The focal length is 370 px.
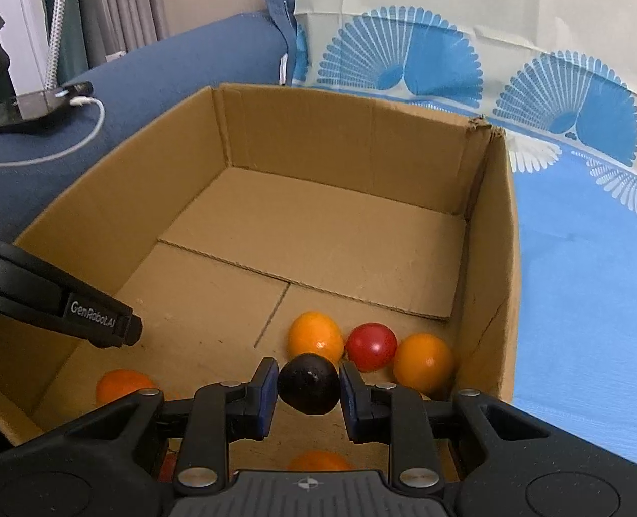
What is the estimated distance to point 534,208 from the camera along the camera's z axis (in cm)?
40.1

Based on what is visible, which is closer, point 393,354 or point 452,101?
point 393,354

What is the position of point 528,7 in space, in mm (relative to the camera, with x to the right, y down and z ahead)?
(325, -394, 417)

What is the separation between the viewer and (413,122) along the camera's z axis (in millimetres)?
303

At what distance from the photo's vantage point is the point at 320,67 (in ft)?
1.926

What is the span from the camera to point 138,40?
76.6 centimetres

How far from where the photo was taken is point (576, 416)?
224 mm

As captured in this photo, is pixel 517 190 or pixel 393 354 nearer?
pixel 393 354

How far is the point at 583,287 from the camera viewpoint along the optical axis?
0.314 meters

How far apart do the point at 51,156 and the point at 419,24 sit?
0.540 meters

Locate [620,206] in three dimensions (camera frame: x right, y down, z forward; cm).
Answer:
(43.0, -8.1, 40.4)

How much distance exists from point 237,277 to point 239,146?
0.163 metres

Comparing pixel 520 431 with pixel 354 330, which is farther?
pixel 354 330

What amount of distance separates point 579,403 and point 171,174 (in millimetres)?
408

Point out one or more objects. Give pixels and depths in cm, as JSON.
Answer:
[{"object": "blue bed", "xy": [615, 321], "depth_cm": 28.1}, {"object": "plum", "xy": [309, 382], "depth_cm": 12.6}]

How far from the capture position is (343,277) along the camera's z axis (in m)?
0.299

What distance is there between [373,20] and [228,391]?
0.606m

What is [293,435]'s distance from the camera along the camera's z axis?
208mm
